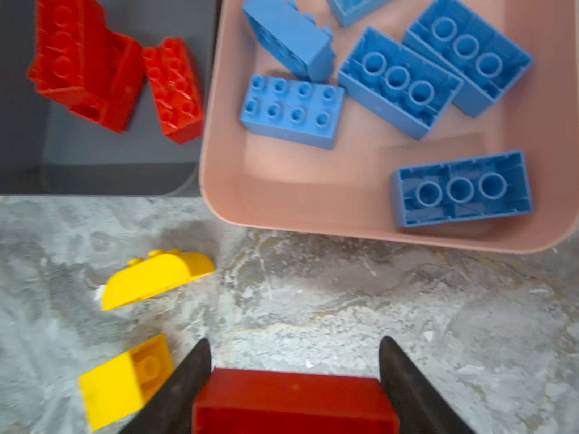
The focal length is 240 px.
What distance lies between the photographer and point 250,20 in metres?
0.161

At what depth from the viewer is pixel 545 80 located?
0.123 metres

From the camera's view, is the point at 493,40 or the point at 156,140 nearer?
the point at 493,40

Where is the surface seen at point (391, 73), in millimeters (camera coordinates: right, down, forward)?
(60, -80, 141)

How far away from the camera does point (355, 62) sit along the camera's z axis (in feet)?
0.479

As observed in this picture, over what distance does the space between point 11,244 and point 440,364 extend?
34.7 centimetres

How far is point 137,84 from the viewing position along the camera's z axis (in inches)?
7.46

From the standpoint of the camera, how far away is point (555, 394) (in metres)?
0.133

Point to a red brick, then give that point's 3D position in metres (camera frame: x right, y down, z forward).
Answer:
(294, 401), at (0.002, 0.055, 0.078)

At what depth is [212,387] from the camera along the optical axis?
0.272 feet

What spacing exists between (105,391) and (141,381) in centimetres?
2.2

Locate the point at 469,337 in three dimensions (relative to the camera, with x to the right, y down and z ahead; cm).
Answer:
(10.7, 6.7, 14.3)

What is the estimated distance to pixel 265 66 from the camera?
0.182 meters

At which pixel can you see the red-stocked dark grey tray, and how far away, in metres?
(76,176), 0.206 metres

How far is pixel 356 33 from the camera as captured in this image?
0.170 meters

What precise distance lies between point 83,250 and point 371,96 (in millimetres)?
243

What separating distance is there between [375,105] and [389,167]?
38 mm

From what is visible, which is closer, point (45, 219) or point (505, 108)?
point (505, 108)

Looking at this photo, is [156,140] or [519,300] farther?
[156,140]
